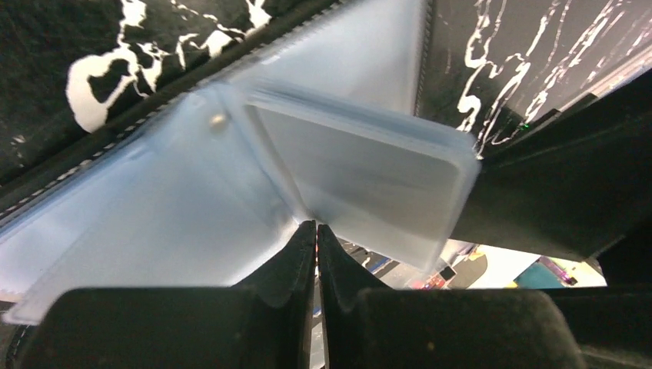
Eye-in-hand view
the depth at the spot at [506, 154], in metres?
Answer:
Roughly 0.095 metres from the viewpoint.
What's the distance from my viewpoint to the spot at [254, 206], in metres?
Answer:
Roughly 0.127 metres.
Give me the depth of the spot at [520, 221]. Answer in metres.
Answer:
0.106 metres.
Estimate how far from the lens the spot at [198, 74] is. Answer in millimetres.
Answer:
Maybe 82 millimetres.
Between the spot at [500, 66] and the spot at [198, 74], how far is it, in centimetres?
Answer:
Looks like 16.9 centimetres.
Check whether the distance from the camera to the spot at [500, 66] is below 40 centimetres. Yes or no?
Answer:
yes
